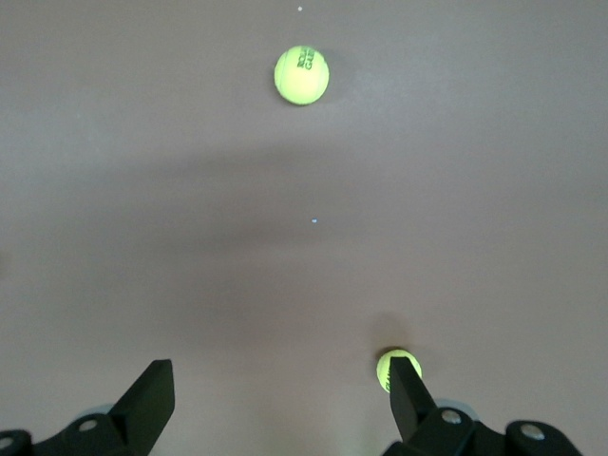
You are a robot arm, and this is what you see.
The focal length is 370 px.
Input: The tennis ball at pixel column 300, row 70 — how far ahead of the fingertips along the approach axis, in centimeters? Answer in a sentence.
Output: Depth-wise, along the approach, the tennis ball at pixel column 300, row 70 lies in front of the fingers by 29.5 cm.
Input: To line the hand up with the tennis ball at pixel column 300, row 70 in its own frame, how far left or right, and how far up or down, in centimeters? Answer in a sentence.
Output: To center the tennis ball at pixel column 300, row 70 on the tool axis, the gripper moves 0.7 cm to the right and 21.4 cm up.
